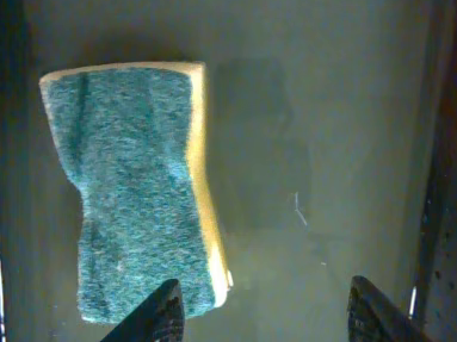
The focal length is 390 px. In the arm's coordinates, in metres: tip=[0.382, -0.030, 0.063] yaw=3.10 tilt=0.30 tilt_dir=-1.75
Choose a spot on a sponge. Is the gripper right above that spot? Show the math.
Sponge: at (125, 109)
Where the gripper would land: (260, 216)
Gap right in the image ≈ -0.045 m
Gap up in the image ≈ 0.045 m
Image right, in the arm's axes = (cos(yaw), sin(yaw)) = (cos(3.10), sin(3.10)) = (-0.999, 0.042)
Image up, in the arm's axes = (-sin(yaw), cos(yaw)) = (-0.042, -0.999)
Move = gap right × image right + gap up × image up = -0.045 × (-0.999, 0.042) + 0.045 × (-0.042, -0.999) = (0.043, -0.047) m
Target = tip + move = (0.382, -0.030) + (0.043, -0.047) = (0.425, -0.077) m
Length of the move = √(0.043² + (-0.047)²) = 0.064 m
Lined up (within 0.02 m)? 0.064 ≥ 0.02, so no
